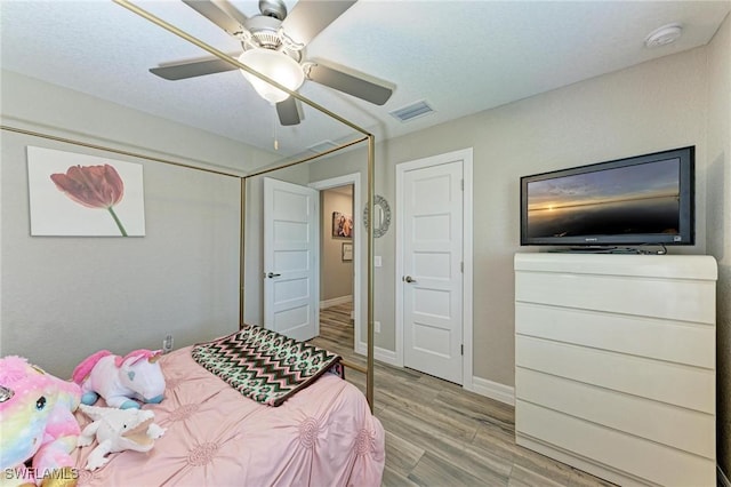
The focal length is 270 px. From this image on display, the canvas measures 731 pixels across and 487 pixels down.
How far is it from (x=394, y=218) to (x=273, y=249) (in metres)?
1.52

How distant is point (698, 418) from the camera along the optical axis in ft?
4.27

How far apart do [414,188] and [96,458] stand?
2768 mm

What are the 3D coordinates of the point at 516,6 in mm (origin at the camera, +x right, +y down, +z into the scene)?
(760, -1190, 1335)

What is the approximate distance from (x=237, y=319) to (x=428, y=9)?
326 centimetres

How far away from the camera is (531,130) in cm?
216

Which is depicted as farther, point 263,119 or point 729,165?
point 263,119

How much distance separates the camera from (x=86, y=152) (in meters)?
2.13

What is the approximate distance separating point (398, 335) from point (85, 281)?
9.24 ft

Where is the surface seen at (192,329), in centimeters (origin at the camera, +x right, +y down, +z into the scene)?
(-177, 88, 272)

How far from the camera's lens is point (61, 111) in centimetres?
205

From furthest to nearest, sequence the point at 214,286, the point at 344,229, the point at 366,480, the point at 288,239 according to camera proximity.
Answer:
1. the point at 344,229
2. the point at 288,239
3. the point at 214,286
4. the point at 366,480

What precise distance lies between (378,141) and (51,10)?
8.00 ft

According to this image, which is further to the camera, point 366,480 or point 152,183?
point 152,183

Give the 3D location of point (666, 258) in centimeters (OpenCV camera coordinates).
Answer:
(155, 8, 137)

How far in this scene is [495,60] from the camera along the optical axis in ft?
5.66

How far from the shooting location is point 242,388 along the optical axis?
1.43 metres

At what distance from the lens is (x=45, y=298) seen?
6.46 feet

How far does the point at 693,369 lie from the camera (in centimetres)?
132

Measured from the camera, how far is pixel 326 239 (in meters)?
5.73

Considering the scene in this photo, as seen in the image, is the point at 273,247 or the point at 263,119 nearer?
the point at 263,119

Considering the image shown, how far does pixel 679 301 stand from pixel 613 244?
443 millimetres

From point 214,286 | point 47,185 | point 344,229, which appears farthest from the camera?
point 344,229
